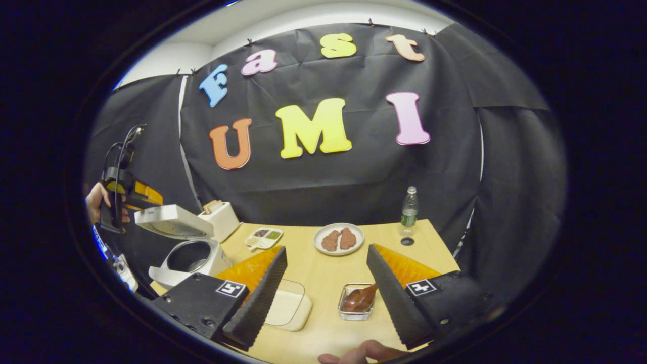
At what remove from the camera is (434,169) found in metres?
0.672

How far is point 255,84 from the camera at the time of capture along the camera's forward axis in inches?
26.75

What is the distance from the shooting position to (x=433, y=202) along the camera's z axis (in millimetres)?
721

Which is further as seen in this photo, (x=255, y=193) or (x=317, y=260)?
(x=255, y=193)

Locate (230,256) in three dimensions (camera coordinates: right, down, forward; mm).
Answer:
(-417, 347, 551)

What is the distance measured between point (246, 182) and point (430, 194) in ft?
3.311

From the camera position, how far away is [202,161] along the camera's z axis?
810 millimetres

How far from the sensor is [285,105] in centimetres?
72.5

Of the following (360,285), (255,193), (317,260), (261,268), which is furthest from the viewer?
(255,193)

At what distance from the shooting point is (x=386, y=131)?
0.680 meters

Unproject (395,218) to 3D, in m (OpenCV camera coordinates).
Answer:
(0.368, 0.199, 0.786)

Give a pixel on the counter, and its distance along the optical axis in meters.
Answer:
(323, 275), 0.441 meters

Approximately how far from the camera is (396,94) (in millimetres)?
607

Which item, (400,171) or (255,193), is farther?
(255,193)

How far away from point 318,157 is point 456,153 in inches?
28.56

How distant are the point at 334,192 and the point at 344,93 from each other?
568 mm

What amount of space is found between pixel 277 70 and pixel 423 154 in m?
0.927

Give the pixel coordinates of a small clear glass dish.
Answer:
[356,303]

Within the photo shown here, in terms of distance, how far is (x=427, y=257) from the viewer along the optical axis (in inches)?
16.52
